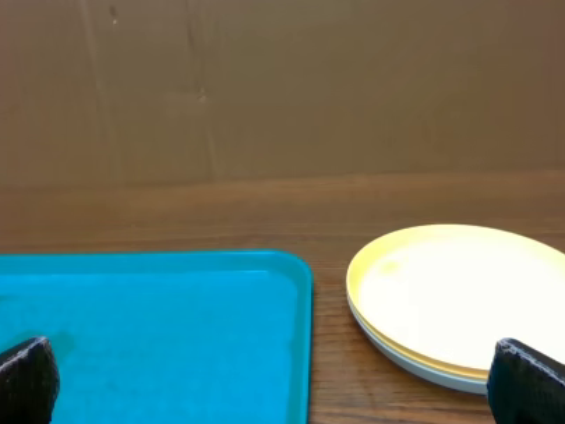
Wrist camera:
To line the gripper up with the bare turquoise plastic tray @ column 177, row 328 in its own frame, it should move 7.9 centimetres to the left and 18.5 centimetres down.
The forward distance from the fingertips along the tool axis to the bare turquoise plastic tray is 22.5 centimetres.
